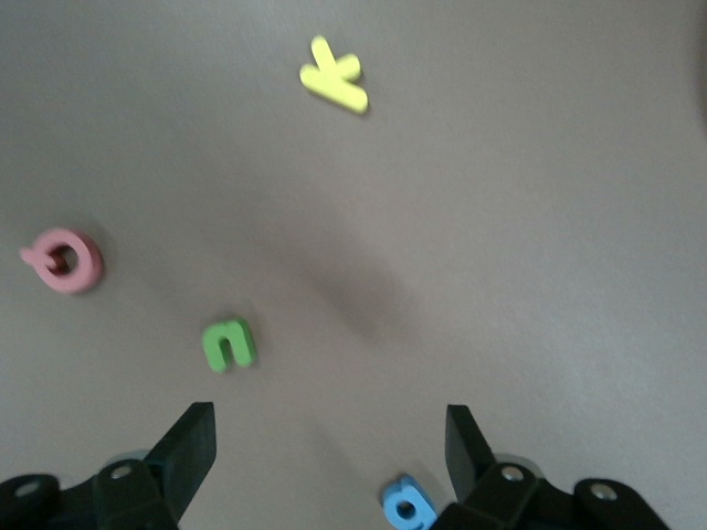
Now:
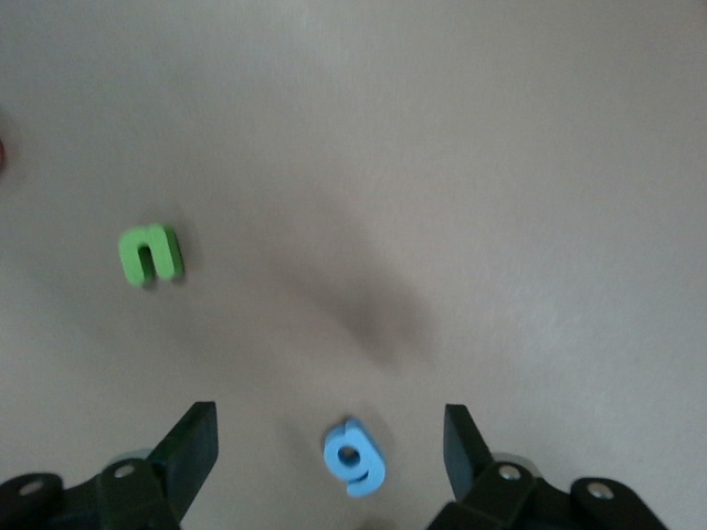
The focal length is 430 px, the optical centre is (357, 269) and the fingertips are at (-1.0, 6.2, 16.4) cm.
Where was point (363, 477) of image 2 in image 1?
[419, 528]
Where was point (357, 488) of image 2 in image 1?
out of view
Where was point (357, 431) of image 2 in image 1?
[412, 488]
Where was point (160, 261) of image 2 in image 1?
[238, 351]
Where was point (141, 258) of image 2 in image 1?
[222, 349]
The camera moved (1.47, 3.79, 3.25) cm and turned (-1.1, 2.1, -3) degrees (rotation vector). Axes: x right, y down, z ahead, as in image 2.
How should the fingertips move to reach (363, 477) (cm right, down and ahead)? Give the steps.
In image 1: (419, 528)
Lens distortion: small
Corrected for the turn = (419, 528) rotated by (1.1, -2.1, 3) degrees = (389, 518)
Parallax in y = 518 − 477 = 41 px
Pixels from centre = 518 − 269 = 249 px
Depth = (focal length × move down − pixels from centre × move ahead) / parallax = (430 × 3.79 − 249 × 3.25) / 41 = (1629.7 − 809.25) / 41 = 820.45 / 41 = 20.0 cm
Right of the camera = (x − centre x) × depth / focal length = (363 − 357) × 20.0 / 430 = 0.3 cm
Down from the camera = (y − centre y) × depth / focal length = (477 − 269) × 20.0 / 430 = 9.7 cm
From the fingertips = (right, down, depth) − fingertips = (0.3, 9.7, 20.0) − (-1.0, 6.2, 16.4) = (1.3, 3.5, 3.6) cm
Between the fingers? no
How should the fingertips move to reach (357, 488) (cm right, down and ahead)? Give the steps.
In image 1: out of view, so can't triangulate
Depth ≈ 19.7 cm
Right of the camera = (x − centre x) × depth / focal length = (357 − 357) × 19.7 / 430 = 0.0 cm
Down from the camera = (y − centre y) × depth / focal length = (488 − 269) × 19.7 / 430 = 10.0 cm
From the fingertips = (right, down, depth) − fingertips = (0.0, 10.0, 19.7) − (-1.0, 6.2, 16.4) = (1.0, 3.8, 3.3) cm
Between the fingers? no
